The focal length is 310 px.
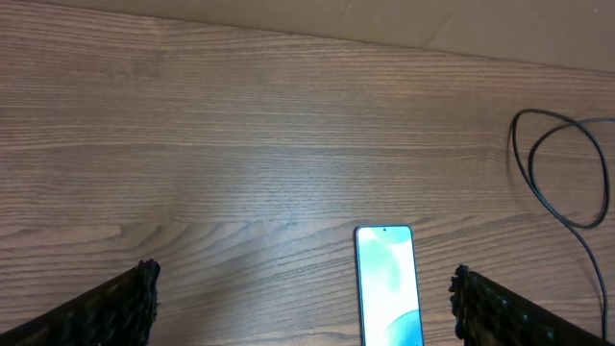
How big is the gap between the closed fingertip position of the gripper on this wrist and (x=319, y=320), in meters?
0.288

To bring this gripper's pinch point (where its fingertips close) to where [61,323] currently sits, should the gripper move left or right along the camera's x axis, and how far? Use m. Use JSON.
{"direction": "left", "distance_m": 0.048}

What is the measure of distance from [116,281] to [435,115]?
45.7 centimetres

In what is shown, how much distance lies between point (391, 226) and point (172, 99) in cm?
30.6

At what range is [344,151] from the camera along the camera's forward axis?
16.03 inches

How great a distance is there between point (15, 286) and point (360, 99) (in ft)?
1.406

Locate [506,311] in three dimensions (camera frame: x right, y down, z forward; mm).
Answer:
(46, 32, 72)

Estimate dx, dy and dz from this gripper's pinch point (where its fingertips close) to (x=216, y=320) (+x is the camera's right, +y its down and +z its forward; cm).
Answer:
(-9.5, 12.0, 23.1)

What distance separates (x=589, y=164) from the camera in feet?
1.670

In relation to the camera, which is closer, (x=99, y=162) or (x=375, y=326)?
(x=99, y=162)

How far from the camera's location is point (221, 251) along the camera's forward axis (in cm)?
34.3

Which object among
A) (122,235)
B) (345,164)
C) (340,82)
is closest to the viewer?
(122,235)

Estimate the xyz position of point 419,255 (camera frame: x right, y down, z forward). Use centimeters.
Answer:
(14.2, 10.4, 39.9)

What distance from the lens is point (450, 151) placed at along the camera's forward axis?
0.448 metres

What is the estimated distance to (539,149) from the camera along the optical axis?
1.609 ft

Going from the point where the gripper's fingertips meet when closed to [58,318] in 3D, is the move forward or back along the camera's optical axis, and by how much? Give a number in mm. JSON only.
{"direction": "back", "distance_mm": 33}

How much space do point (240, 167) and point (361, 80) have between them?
0.210 meters

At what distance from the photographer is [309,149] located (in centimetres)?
39.6

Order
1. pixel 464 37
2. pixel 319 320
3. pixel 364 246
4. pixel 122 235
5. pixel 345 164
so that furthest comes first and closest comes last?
pixel 464 37
pixel 345 164
pixel 364 246
pixel 319 320
pixel 122 235

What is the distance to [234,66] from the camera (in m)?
0.397

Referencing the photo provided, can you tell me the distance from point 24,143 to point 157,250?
17.5 centimetres

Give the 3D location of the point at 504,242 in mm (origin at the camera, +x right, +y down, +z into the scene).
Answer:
(276, 97, 435)

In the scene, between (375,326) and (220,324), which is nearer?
(220,324)

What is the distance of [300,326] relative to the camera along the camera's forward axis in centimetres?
34.5

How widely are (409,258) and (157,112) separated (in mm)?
349

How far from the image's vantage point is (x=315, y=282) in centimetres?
36.0

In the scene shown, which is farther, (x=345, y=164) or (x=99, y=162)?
(x=345, y=164)
